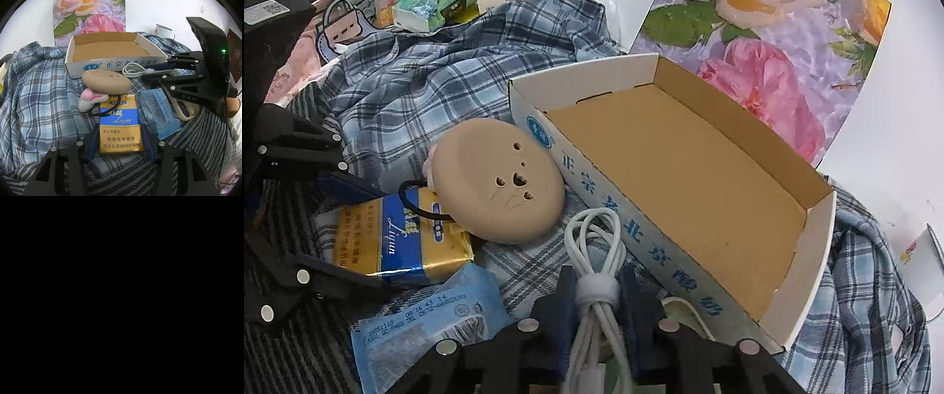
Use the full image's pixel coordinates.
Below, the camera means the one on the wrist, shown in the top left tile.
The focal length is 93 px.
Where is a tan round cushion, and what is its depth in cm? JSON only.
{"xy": [105, 82], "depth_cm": 11.7}
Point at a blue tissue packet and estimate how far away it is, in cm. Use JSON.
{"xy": [157, 111], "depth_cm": 12.0}
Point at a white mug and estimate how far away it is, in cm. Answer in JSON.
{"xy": [163, 30], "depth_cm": 35.6}
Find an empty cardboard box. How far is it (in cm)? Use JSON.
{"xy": [109, 49], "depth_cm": 24.9}
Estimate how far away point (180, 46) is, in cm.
37.2
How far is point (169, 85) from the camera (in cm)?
12.8
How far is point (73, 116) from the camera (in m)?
0.115
